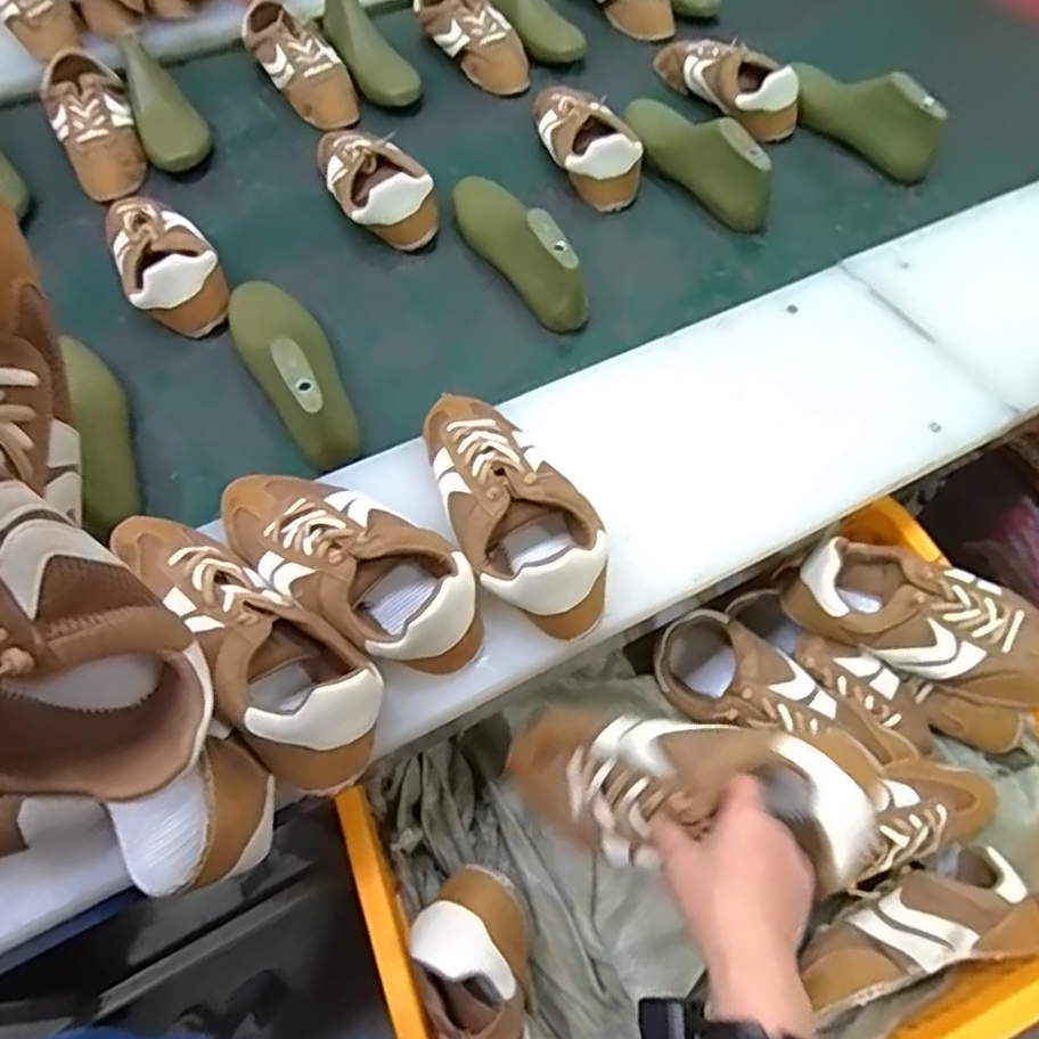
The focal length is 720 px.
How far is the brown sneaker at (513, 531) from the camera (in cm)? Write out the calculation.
Opposite edges: (423, 425), (604, 610)
True size across the view: about 20.7 cm
Apparent size = sqrt((604 - 423)^2 + (610 - 425)^2) = 259 px
Distance from the camera = focal length * true size / apparent size = 720 * 20.7 / 259 = 57.5 cm
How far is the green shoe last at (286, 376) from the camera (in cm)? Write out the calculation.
Opposite edges: (241, 283), (355, 459)
True size across the view: about 20.9 cm
Apparent size = sqrt((355 - 241)^2 + (459 - 283)^2) = 210 px
Distance from the camera = focal length * true size / apparent size = 720 * 20.9 / 210 = 71.7 cm
